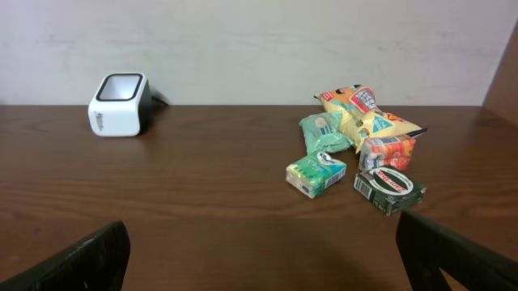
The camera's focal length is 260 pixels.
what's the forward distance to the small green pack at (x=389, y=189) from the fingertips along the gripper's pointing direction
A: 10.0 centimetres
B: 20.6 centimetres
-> B
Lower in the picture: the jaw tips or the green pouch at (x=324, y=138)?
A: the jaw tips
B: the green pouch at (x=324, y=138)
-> A
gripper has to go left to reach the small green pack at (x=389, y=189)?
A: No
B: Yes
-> A
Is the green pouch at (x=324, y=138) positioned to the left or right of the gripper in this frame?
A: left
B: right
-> B
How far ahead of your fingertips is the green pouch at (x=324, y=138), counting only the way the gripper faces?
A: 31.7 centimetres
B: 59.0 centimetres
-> A
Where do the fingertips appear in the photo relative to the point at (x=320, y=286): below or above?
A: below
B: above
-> B
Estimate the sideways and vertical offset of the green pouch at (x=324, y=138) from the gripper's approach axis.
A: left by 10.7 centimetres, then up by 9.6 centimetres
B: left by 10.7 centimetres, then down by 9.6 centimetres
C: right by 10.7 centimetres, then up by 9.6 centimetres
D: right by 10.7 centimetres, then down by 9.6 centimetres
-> D
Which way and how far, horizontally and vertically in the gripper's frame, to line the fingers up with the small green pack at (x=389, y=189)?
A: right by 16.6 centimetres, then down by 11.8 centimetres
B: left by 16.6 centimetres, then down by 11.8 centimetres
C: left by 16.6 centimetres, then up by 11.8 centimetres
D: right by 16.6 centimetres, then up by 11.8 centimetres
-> A
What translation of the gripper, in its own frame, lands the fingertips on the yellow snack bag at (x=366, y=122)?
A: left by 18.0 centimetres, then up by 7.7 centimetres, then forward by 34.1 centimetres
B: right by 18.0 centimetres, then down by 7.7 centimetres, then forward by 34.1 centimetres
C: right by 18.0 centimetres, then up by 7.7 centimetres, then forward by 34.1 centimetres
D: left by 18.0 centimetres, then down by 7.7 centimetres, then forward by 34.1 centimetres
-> B
